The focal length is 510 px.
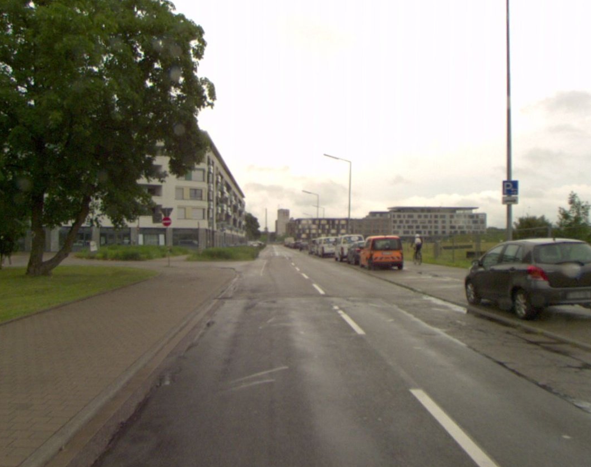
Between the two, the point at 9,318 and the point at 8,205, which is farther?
the point at 8,205

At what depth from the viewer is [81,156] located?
17.5m

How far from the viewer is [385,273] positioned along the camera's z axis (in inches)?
963

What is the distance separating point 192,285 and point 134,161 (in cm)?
511

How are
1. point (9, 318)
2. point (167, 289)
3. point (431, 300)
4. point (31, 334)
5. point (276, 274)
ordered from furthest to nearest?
1. point (276, 274)
2. point (167, 289)
3. point (431, 300)
4. point (9, 318)
5. point (31, 334)

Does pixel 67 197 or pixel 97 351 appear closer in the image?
pixel 97 351

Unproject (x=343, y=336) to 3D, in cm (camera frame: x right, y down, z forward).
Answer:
(77, 176, 873)

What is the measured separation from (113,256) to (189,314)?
1236 inches

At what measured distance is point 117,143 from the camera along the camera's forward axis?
58.7 feet

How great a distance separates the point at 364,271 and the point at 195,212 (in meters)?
51.9

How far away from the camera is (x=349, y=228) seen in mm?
44210

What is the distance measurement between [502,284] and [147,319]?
7.35m

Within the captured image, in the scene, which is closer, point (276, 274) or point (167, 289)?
point (167, 289)

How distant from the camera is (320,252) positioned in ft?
170

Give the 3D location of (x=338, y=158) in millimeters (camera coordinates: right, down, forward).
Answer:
(3397, -6363, 43624)

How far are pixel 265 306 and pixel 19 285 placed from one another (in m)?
8.97

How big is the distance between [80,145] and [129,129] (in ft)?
10.2

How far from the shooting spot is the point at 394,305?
1302cm

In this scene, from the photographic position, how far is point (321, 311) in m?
11.8

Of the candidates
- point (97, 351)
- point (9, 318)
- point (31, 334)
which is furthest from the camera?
point (9, 318)

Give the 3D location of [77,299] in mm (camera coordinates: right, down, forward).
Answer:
(-5827, 1741, 13156)

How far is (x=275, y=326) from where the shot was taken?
379 inches

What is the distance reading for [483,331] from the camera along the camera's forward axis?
9.63 m
